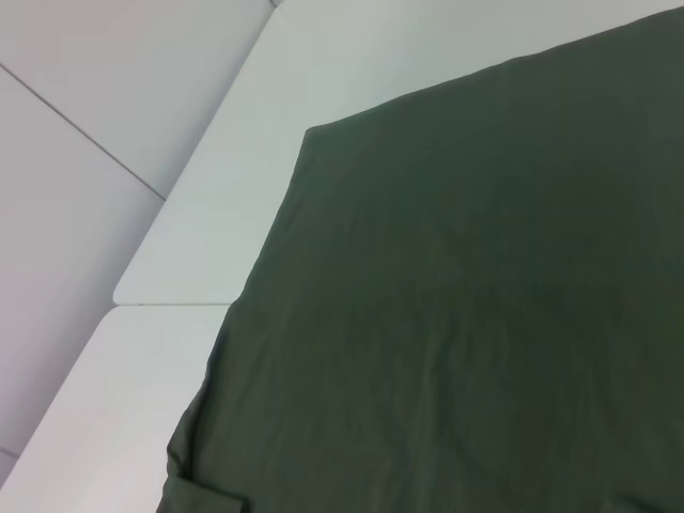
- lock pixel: Not in view.
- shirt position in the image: (460, 322)
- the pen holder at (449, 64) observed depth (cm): Pen holder not visible.
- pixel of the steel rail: Steel rail not visible.
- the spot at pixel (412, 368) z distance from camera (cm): 47.7
